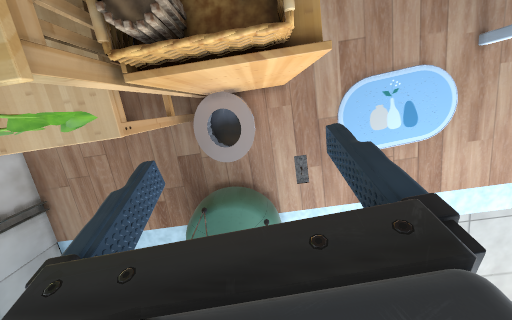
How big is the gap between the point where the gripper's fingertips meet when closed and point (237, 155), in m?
0.831

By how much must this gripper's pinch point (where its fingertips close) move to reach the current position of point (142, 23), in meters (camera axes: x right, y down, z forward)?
(-0.151, -0.190, 0.175)

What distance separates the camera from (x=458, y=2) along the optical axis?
1.101 metres

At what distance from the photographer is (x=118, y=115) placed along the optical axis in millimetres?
584

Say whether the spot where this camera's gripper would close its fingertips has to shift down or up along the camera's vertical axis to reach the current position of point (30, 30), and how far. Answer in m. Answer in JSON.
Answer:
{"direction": "up", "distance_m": 0.157}

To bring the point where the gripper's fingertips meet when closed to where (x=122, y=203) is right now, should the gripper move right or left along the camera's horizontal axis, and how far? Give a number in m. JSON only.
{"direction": "left", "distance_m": 0.056}

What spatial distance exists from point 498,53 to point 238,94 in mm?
1311

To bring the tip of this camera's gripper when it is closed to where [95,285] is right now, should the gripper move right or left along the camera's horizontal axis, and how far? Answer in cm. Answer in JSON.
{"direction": "left", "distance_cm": 3.2}

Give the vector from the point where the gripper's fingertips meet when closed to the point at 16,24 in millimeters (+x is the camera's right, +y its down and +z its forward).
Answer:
(-269, -155, 117)

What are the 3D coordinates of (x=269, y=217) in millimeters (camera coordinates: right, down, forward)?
(68, 289, 1165)

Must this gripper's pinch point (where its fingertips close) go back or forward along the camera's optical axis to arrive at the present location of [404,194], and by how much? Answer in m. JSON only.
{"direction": "back", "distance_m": 0.071}

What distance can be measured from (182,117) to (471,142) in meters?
1.518

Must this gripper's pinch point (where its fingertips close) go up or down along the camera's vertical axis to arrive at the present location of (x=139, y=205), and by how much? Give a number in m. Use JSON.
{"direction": "down", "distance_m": 0.027}

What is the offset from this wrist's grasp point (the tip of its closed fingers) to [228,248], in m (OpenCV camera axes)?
(0.002, 0.026, -0.091)

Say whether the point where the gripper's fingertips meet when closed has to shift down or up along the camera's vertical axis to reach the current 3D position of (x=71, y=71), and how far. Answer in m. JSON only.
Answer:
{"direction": "up", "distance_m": 0.126}

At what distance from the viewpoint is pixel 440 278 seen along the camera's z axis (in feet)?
0.148

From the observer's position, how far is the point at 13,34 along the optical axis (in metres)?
0.252

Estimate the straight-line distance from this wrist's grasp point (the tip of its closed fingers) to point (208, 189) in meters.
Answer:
1.230

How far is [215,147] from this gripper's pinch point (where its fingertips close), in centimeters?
83.8

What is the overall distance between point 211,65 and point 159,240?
1.308 metres
